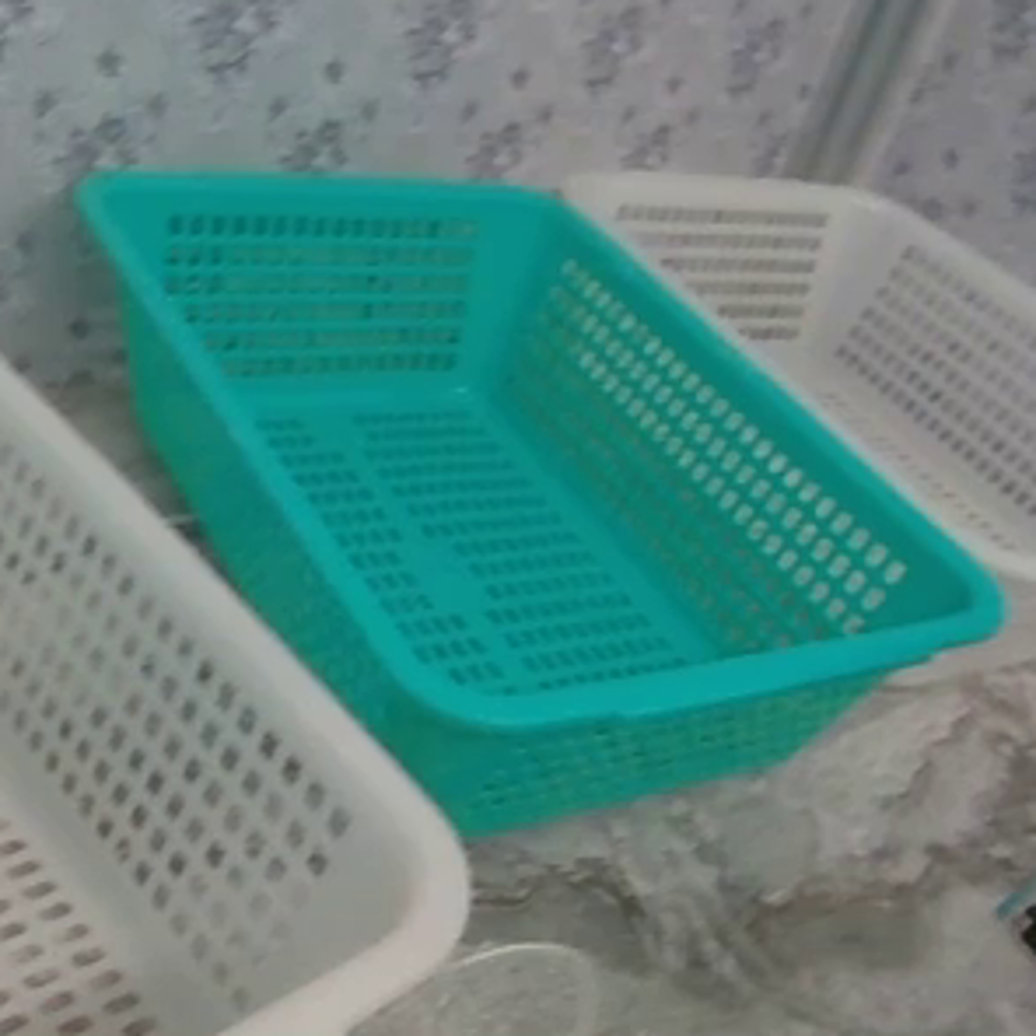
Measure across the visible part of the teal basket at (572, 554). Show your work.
Real size ≈ 35.1 cm
Edge pixels: (238, 176), (779, 762)
Size in pixels = sqrt((779 - 238)^2 + (762 - 176)^2) = 798 px
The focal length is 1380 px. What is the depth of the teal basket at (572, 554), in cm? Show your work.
Depth = focal length * real size / size in pixels = 1380 * 35.1 / 798 = 60.7 cm
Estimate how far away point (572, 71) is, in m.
0.730
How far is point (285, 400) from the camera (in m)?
0.677
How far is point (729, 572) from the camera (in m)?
0.602
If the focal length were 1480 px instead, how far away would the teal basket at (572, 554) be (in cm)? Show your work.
Depth = focal length * real size / size in pixels = 1480 * 35.1 / 798 = 65.1 cm
